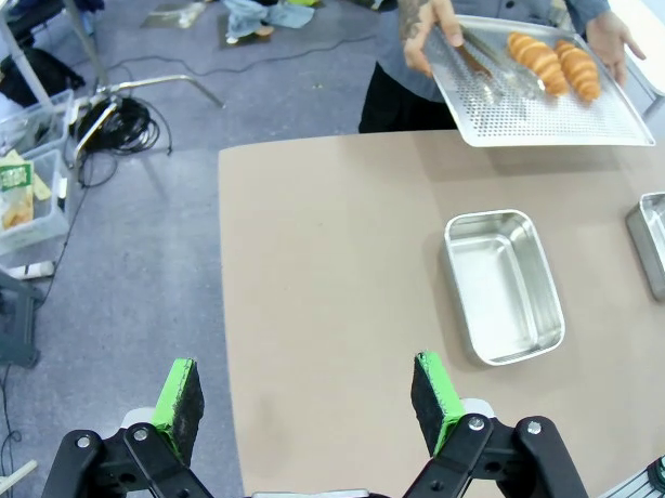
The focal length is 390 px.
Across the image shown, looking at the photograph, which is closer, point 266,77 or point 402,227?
point 402,227

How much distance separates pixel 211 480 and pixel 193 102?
164.0 cm

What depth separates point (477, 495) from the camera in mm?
376

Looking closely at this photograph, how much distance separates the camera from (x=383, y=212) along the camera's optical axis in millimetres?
520

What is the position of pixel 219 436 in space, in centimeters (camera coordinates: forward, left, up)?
(117.2, 37.6, -62.6)

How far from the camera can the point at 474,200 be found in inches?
21.15

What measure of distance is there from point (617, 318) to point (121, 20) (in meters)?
2.929

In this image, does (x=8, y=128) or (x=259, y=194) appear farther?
(x=8, y=128)

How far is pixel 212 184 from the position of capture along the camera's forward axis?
1565 millimetres

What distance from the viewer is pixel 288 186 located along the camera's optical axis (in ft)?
1.734

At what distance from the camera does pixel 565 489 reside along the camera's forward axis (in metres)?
0.067

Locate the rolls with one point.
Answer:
[536,60]

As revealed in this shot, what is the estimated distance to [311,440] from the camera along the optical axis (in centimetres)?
40.5

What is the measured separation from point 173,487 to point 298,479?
374 millimetres

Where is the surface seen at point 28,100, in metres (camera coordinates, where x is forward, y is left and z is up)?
(1.629, 1.699, 0.861)

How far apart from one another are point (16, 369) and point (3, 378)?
0.304 ft

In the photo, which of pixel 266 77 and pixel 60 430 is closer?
pixel 60 430

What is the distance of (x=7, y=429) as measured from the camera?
3.567ft
